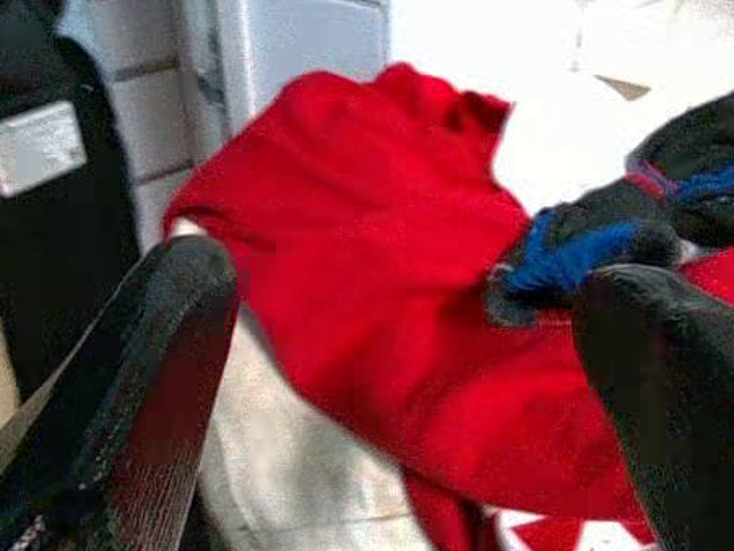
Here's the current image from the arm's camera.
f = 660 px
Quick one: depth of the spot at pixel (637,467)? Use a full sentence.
The depth of the spot at pixel (637,467) is 9 cm.

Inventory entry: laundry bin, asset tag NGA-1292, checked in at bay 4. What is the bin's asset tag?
The bin's asset tag is NGA-1292.

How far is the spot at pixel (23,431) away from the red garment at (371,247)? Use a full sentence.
Between the spot at pixel (23,431) and the red garment at (371,247), the distance is 20 cm.

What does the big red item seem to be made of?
Soft fabric

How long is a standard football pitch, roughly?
About 105 metres

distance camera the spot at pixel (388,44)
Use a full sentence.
The scene depth at the spot at pixel (388,44) is 37 cm.

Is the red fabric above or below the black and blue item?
Below

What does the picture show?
A red garment is held up or draped between two dark gripper fingers, with a black and blue item beside it and a light tiled floor below.

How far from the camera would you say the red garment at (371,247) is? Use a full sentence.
The z-distance from the camera to the red garment at (371,247) is 26 cm.

